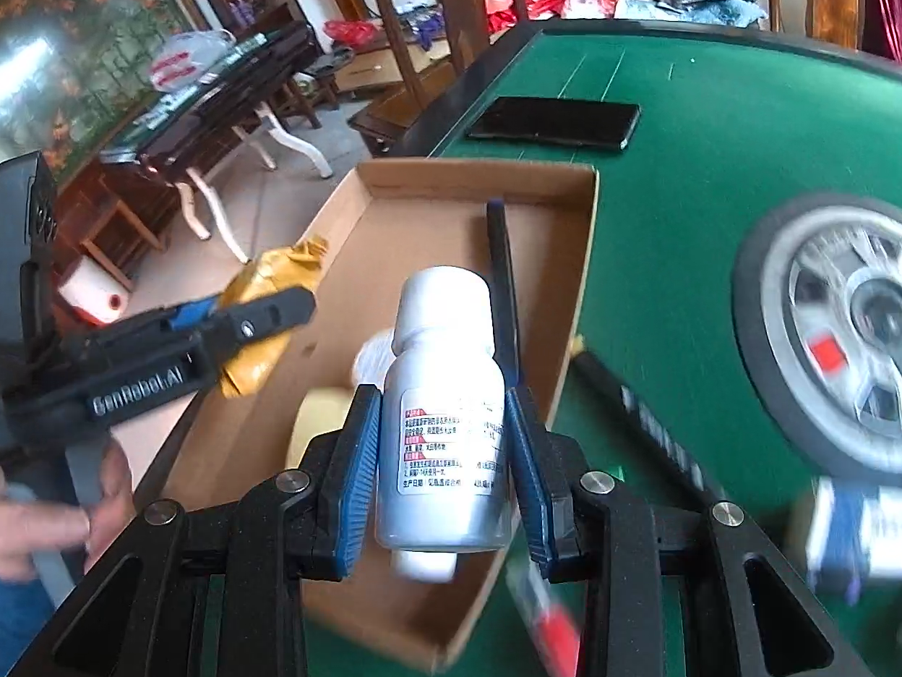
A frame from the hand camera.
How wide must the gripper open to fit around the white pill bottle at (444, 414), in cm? Approximately 2.9 centimetres.
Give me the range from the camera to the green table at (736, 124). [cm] Approximately 30.6 centimetres.
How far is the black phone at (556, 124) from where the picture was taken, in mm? Approximately 369 millimetres.
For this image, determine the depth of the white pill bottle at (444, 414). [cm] Approximately 10.1 centimetres.
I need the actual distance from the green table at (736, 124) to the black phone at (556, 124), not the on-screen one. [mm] Approximately 168 millimetres.
